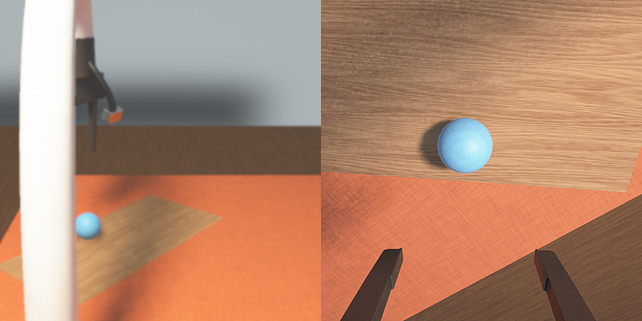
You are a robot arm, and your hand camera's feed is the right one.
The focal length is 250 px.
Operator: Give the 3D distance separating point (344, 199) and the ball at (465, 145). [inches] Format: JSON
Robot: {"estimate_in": 7.4}
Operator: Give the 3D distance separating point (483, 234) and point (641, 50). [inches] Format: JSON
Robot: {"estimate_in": 10.6}
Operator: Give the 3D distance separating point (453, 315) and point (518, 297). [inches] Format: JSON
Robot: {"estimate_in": 18.1}
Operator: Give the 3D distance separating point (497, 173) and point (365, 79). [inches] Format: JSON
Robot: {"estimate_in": 7.1}
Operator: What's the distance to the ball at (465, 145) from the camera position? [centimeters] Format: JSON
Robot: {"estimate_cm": 22.7}
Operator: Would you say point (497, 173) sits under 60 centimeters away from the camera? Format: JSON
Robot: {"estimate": true}
